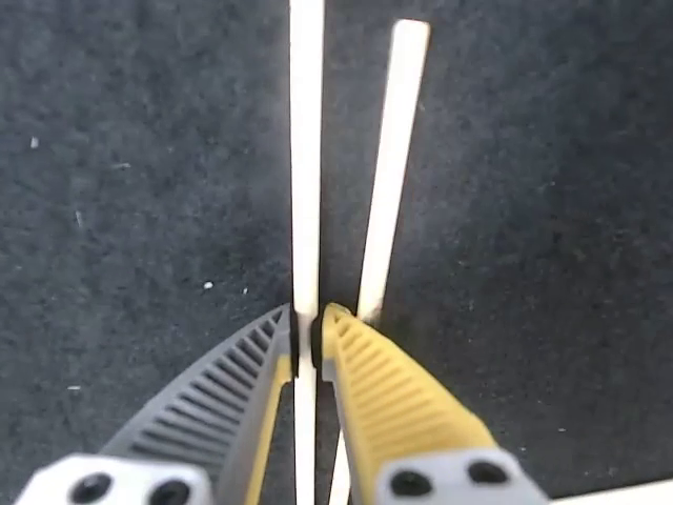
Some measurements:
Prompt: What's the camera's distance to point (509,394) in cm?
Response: 14.4 cm

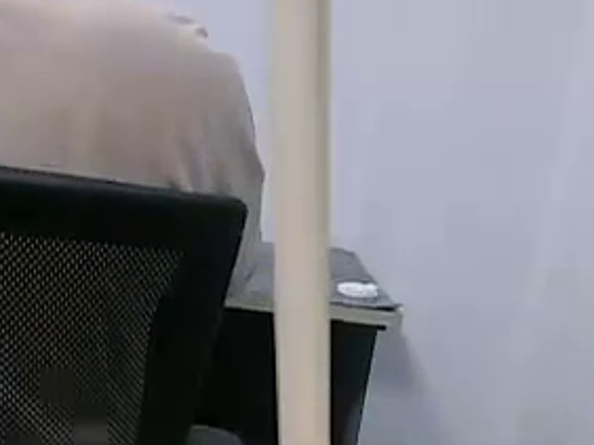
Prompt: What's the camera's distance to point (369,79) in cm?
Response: 160.6 cm

